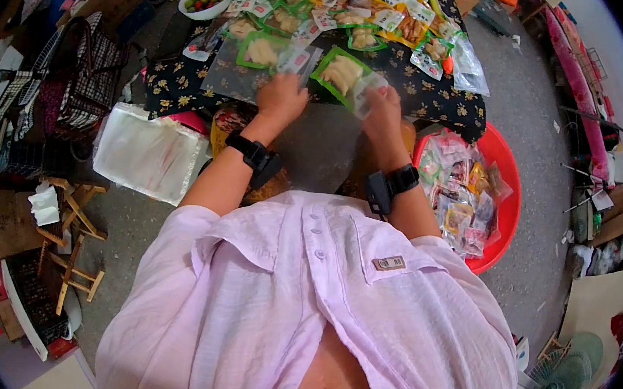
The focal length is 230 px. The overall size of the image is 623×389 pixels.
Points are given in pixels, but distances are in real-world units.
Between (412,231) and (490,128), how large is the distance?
848 millimetres

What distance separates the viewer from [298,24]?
391mm

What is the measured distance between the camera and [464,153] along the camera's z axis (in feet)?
2.682

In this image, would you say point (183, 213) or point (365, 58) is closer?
point (183, 213)

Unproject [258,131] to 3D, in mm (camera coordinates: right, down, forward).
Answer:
(-79, -94, 331)

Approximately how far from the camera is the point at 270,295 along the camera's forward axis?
0.563 ft

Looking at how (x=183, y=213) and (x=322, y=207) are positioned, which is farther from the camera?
(x=322, y=207)

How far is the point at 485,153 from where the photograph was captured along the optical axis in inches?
35.65

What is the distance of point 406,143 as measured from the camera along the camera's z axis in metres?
0.449

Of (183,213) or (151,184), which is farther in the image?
(151,184)

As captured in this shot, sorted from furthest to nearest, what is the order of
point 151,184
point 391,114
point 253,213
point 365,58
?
point 151,184 → point 365,58 → point 391,114 → point 253,213

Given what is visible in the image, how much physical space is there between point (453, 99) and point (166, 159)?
2.408 feet

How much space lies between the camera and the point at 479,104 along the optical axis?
0.435m

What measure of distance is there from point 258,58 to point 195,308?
42.9 centimetres

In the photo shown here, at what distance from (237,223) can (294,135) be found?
0.697 metres

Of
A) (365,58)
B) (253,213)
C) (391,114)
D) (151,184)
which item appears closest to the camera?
(253,213)

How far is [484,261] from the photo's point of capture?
763 mm

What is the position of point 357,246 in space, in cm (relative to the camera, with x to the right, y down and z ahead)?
(4.7, 5.3, 23.0)

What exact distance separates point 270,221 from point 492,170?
3.502 feet

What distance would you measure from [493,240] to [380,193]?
819 millimetres

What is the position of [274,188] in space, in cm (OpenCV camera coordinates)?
(-7.7, -1.2, 47.9)

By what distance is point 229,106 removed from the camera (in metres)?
0.445

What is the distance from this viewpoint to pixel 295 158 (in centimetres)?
90.5
